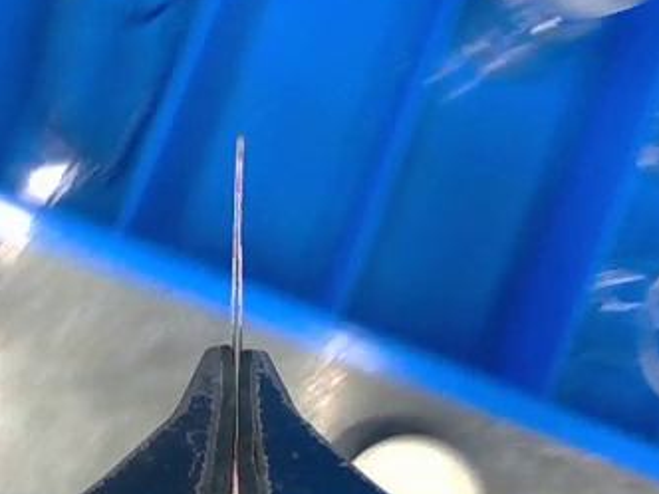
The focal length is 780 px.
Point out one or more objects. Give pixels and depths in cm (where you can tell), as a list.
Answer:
- thin glass tube [239, 229]
- blue tray [104, 243]: 24.2 cm

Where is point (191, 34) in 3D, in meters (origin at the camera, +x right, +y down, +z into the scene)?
(-0.058, -0.089, 0.324)

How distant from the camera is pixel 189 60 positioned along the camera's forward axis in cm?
32.1

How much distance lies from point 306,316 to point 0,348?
0.15 m

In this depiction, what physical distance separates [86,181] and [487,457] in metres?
0.21

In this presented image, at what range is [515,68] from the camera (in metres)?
0.34

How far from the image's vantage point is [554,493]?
0.35 m

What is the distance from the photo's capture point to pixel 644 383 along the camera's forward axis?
358 mm

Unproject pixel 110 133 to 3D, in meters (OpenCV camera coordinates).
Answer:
(-0.093, -0.048, 0.322)

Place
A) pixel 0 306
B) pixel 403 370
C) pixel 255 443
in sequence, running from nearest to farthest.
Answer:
1. pixel 255 443
2. pixel 403 370
3. pixel 0 306

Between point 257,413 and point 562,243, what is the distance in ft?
0.81

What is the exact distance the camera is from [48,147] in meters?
0.32

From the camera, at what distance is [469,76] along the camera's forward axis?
0.35 m

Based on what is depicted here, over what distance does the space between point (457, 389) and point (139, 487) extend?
0.626ft

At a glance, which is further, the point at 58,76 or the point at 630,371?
the point at 630,371

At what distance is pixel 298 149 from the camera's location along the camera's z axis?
33.4 cm

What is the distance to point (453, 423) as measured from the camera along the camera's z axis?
34.7cm

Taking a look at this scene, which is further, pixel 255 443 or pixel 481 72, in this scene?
pixel 481 72
